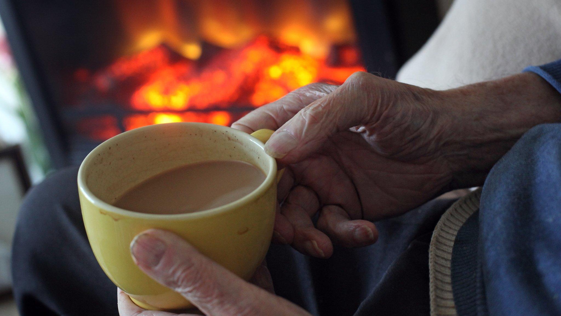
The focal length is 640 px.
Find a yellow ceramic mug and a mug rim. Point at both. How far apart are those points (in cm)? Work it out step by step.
Yellow ceramic mug: at (199, 229), depth ~ 31.0 cm
Mug rim: at (177, 216), depth ~ 30.7 cm
Gap in the image plane ~ 1.2 cm
Depth gap = 31.0 - 30.7 = 0.3 cm
Distance = sqrt(gap in the image plane**2 + depth gap**2) = sqrt(1.2**2 + 0.3**2) = 1.2 cm
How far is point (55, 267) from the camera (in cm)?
44.3
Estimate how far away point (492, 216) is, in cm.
33.7
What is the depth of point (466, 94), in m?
0.435
